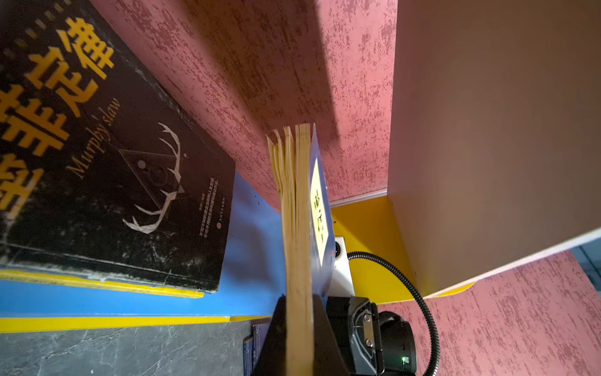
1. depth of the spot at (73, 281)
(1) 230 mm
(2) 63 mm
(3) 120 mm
(3) 120 mm
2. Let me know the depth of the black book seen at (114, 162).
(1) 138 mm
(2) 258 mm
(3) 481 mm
(1) 138 mm
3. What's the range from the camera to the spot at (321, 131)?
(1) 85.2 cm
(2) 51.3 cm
(2) 51.3 cm
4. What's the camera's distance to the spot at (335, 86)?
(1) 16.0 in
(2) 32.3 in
(1) 16.0 in
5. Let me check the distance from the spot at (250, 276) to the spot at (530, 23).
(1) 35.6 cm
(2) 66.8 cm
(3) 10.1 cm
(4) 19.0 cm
(1) 35.6 cm
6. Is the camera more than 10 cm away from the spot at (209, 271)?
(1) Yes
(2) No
(1) Yes
